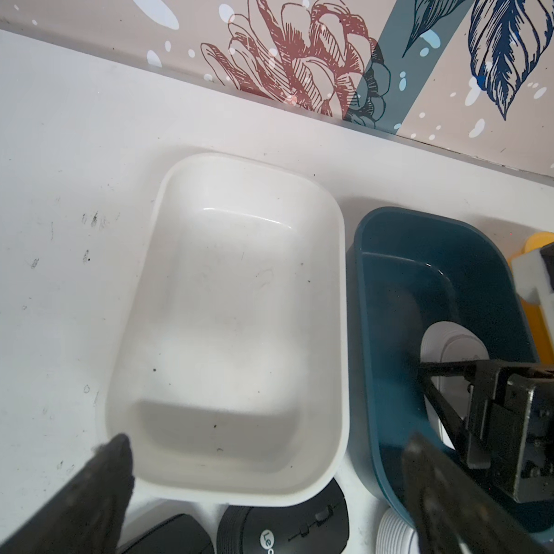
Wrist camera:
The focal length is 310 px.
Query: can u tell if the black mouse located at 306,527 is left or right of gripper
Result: right
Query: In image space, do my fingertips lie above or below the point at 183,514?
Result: above
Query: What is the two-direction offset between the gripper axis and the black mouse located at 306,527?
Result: 2.8 cm right and 15.7 cm down
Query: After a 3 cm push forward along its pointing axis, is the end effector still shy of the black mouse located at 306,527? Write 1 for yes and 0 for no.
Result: 1
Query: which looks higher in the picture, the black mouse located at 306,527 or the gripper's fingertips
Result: the gripper's fingertips
